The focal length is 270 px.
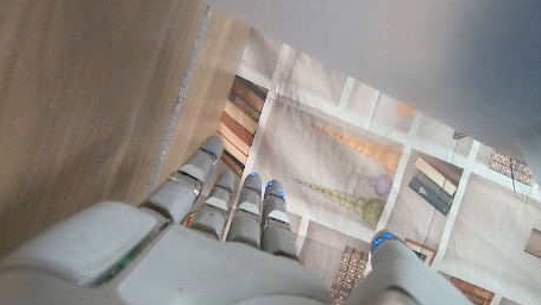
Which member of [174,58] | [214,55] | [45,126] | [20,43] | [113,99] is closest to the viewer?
[20,43]

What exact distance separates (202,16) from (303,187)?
1.206 ft

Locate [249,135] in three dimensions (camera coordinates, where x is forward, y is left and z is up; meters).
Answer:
(0.569, 0.046, 0.032)

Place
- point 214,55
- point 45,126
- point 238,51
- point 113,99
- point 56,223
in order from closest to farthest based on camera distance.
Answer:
1. point 45,126
2. point 56,223
3. point 113,99
4. point 214,55
5. point 238,51

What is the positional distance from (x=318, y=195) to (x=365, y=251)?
0.154 metres

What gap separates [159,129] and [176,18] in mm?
97

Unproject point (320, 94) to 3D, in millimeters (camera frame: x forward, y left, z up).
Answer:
(579, -106, 111)

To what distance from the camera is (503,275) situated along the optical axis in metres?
0.572

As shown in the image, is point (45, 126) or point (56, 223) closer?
point (45, 126)

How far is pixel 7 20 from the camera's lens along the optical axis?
4.12 inches

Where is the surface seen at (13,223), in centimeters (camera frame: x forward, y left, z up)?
(13.1, 13.0, -3.3)

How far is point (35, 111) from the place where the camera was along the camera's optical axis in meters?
0.126

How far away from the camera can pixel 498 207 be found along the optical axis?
22.77 inches

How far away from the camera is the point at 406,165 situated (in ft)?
1.888

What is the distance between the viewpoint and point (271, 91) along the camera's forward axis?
1.893ft

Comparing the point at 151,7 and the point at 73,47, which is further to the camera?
the point at 151,7

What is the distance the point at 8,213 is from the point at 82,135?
0.175 feet

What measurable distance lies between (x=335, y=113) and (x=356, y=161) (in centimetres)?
10.4

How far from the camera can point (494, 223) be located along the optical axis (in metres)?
0.577

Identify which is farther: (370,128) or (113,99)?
(370,128)

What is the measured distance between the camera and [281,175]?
56.6cm

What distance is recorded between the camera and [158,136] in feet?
0.910

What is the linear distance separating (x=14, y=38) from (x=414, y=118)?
0.625 metres
